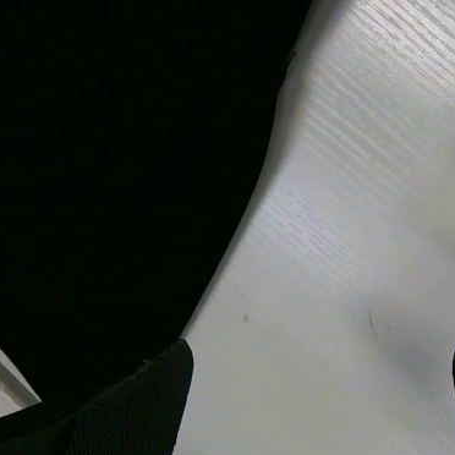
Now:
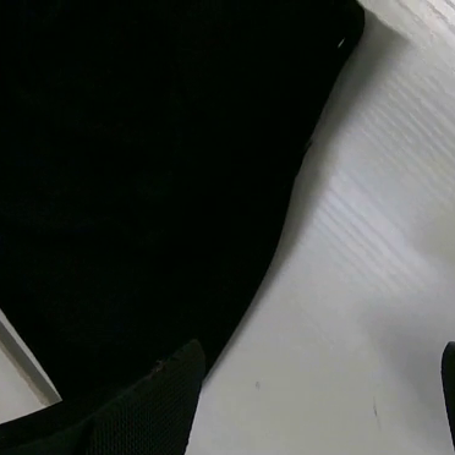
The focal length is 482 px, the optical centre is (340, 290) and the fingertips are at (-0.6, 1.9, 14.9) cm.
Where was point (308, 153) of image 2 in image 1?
[292, 64]
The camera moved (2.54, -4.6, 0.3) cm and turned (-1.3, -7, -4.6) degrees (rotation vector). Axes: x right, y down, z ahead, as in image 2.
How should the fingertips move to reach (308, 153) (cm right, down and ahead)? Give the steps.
In image 1: (292, 64)
Lens distortion: small
Without the rotation = (292, 64) rotated by (1.3, 7, 4.6) degrees = (370, 50)
Parallax in y = 50 − 153 = -103 px
Pixels from centre = 50 − 290 = -240 px
Depth = (focal length × move down − pixels from centre × move ahead) / parallax = (482 × (-4.6) − (-240) × 0.3) / (-103) = (-2217.2 − (-72)) / (-103) = -2145.2 / (-103) = 20.8 cm
Right of the camera = (x − centre x) × depth / focal length = (308 − 340) × 20.8 / 482 = -1.4 cm
Down from the camera = (y − centre y) × depth / focal length = (153 − 290) × 20.8 / 482 = -5.9 cm
From the fingertips = (right, down, depth) − fingertips = (-1.4, -5.9, 20.8) − (-0.6, 1.9, 14.9) = (-0.8, -7.8, 5.9) cm
If I closed now, would that point be between the fingertips? no
